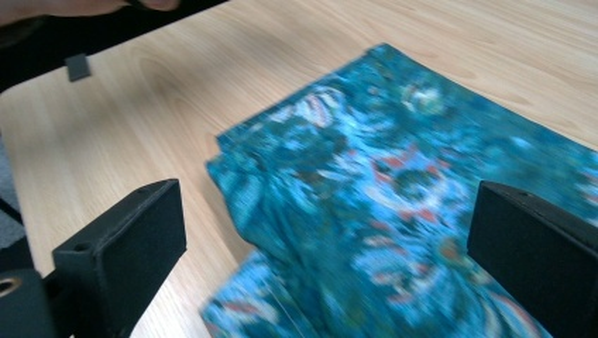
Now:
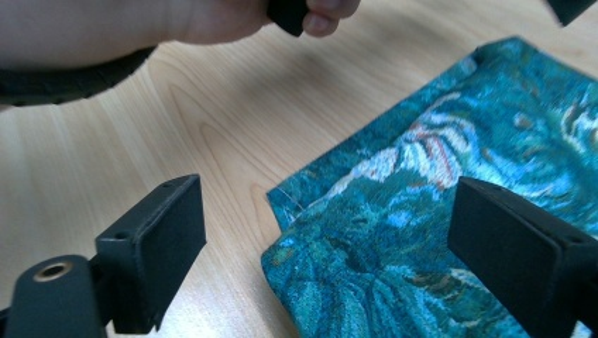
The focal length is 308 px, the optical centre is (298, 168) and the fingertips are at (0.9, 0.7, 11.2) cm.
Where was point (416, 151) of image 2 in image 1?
[303, 106]
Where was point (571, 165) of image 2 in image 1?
[398, 115]
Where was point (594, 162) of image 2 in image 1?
[420, 117]
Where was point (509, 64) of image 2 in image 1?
[373, 59]
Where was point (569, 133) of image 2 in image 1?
[405, 99]
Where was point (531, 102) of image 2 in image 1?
[382, 81]
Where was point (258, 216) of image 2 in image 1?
[209, 150]
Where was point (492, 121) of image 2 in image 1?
[355, 91]
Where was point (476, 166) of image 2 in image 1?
[341, 116]
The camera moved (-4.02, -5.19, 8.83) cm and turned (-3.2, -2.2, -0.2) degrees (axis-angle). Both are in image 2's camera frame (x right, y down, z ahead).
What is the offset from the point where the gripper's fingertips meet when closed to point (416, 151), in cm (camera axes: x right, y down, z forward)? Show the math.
In image 1: (303, 106)
Lens distortion: small
With the camera's turn undone = (303, 106) rotated by (3.2, 2.2, 0.2) degrees = (315, 88)
Parallax in x = 315 - 416 = -101 px
Pixels from centre = 315 - 298 = 17 px
Depth = (focal length * move right - pixels from centre * move ahead) / parallax = (308 * (-4.02) - 17 * 8.83) / (-101) = (-1238.16 - 150.11) / (-101) = -1388.27 / (-101) = 13.7 cm
Right of the camera = (x - centre x) * depth / focal length = (416 - 298) * 13.7 / 308 = 5.2 cm
Down from the camera = (y - centre y) * depth / focal length = (151 - 168) * 13.7 / 308 = -0.8 cm
Offset = (right, down, depth) - fingertips = (5.2, -0.8, 13.7) - (0.9, 0.7, 11.2) = (4.3, -1.5, 2.5) cm
Between the fingers? no
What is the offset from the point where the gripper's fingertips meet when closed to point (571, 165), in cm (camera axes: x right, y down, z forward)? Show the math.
In image 1: (398, 115)
Lens distortion: small
With the camera's turn undone = (398, 115) rotated by (3.2, 2.2, 0.2) degrees = (413, 97)
Parallax in x = 413 - 571 = -158 px
Pixels from centre = 413 - 298 = 115 px
Depth = (focal length * move right - pixels from centre * move ahead) / parallax = (308 * (-4.02) - 115 * 8.83) / (-158) = (-1238.16 - 1015.45) / (-158) = -2253.61 / (-158) = 14.3 cm
Right of the camera ~ 12.9 cm
Down from the camera ~ -0.2 cm
Offset = (right, down, depth) - fingertips = (12.9, -0.2, 14.3) - (0.9, 0.7, 11.2) = (12.0, -0.9, 3.1) cm
Between the fingers? no
